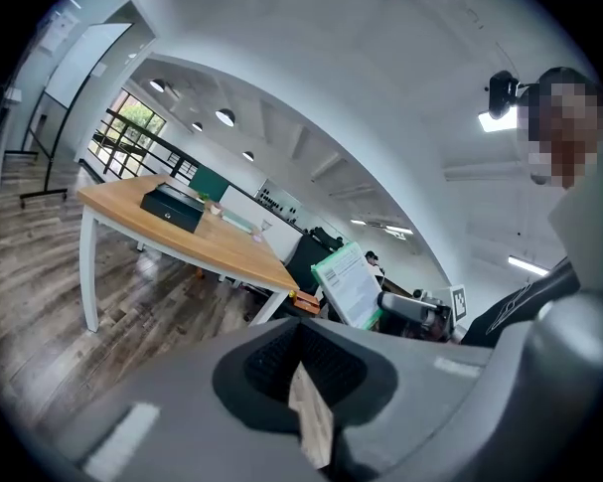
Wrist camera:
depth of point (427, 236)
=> I'd say 2.200 meters.
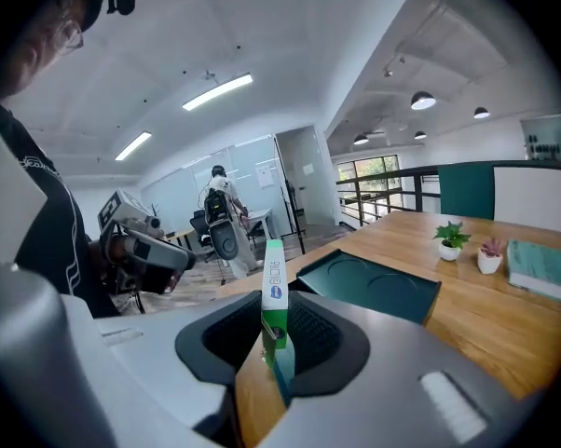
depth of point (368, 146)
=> I'd say 4.359 meters.
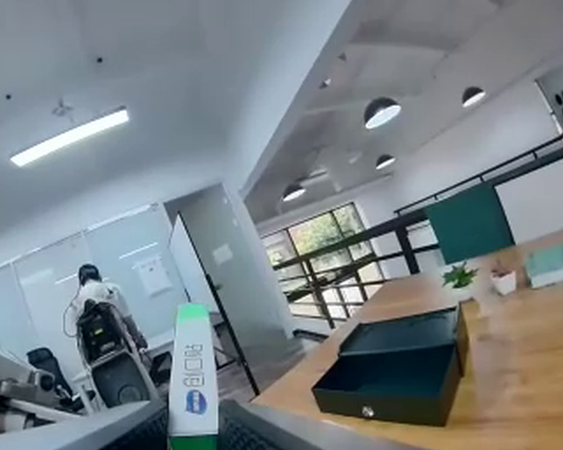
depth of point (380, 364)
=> I'd say 0.497 meters.
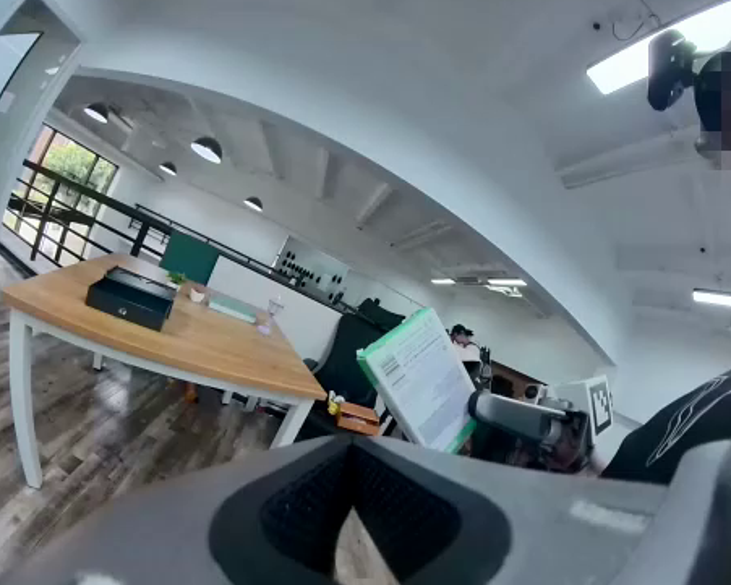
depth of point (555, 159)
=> I'd say 2.240 meters.
